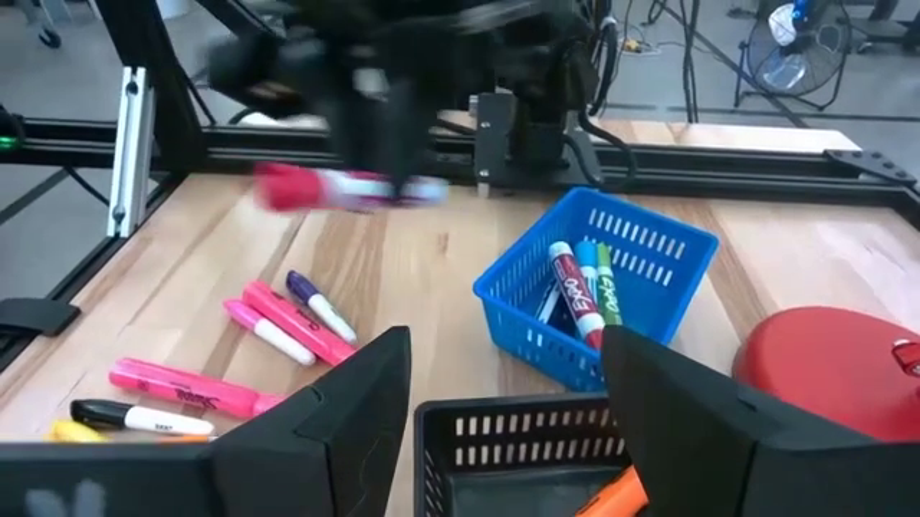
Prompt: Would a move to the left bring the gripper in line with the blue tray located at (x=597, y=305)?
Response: No.

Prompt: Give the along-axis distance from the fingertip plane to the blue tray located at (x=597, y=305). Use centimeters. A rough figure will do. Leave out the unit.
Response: 19

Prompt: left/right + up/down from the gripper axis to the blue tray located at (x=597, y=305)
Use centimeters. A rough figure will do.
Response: right: 8 / down: 9

